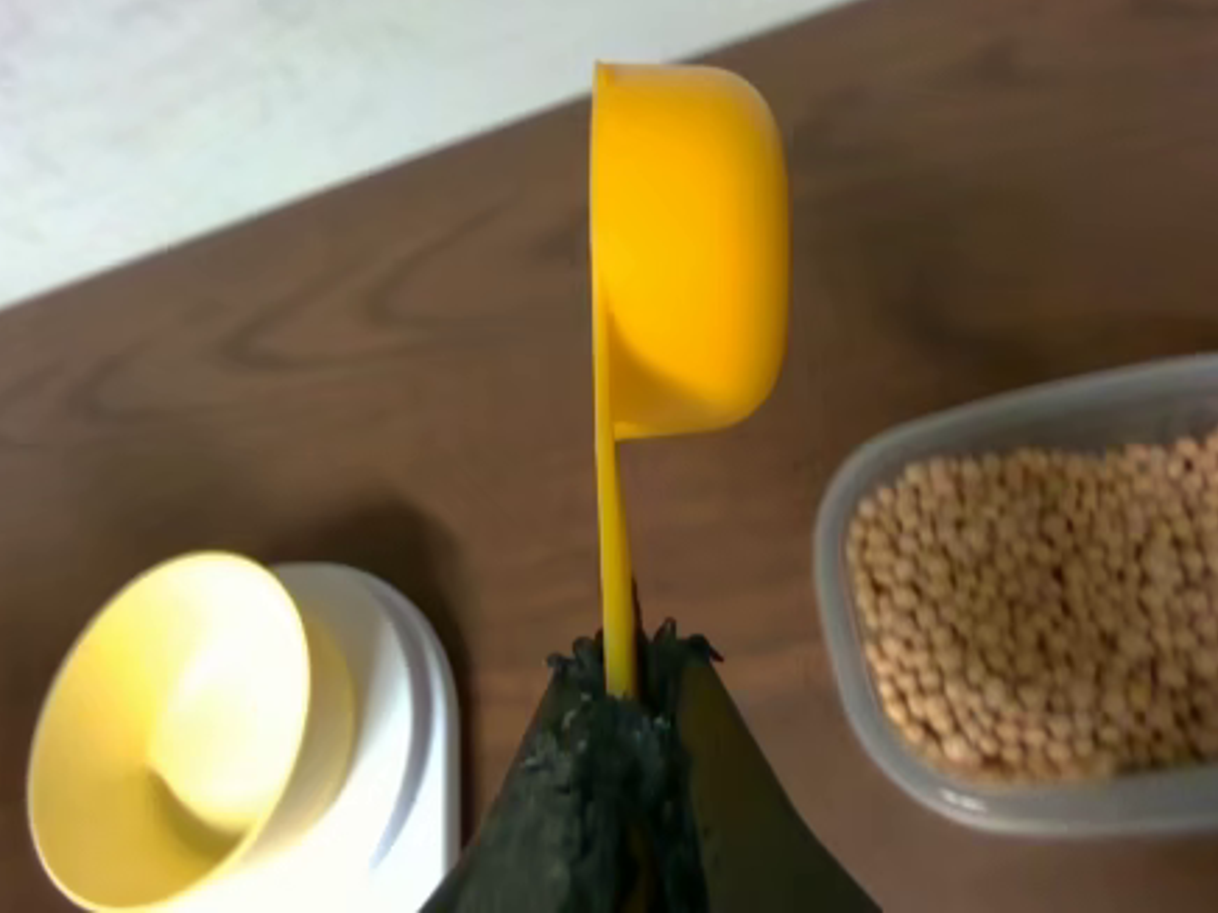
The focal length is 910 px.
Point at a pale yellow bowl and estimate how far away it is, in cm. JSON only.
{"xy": [196, 727], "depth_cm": 35.4}
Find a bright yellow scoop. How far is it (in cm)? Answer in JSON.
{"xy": [685, 146], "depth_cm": 11.3}
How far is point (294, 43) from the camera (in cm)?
47.5
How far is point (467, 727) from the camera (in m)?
0.362
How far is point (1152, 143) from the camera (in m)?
0.386
